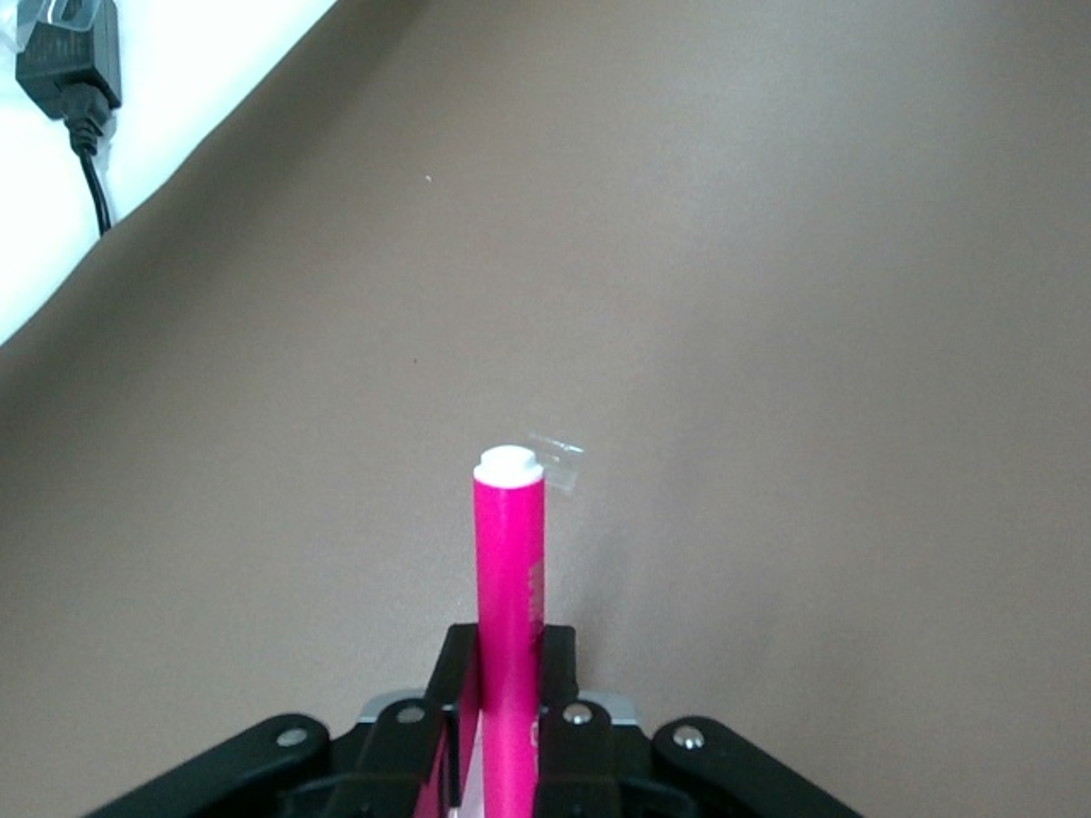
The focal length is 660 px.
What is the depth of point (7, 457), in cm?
31.3
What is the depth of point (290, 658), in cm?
27.3
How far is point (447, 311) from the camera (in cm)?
34.7
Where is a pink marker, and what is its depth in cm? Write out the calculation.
Pixel: (508, 486)
Endpoints: (479, 631), (541, 631)
Size in the image = 541 - 479 = 62 px
Physical size ≈ 1.3 cm
Depth = focal length · physical size / size in the image = 660 · 1.3 / 62 = 13.8 cm
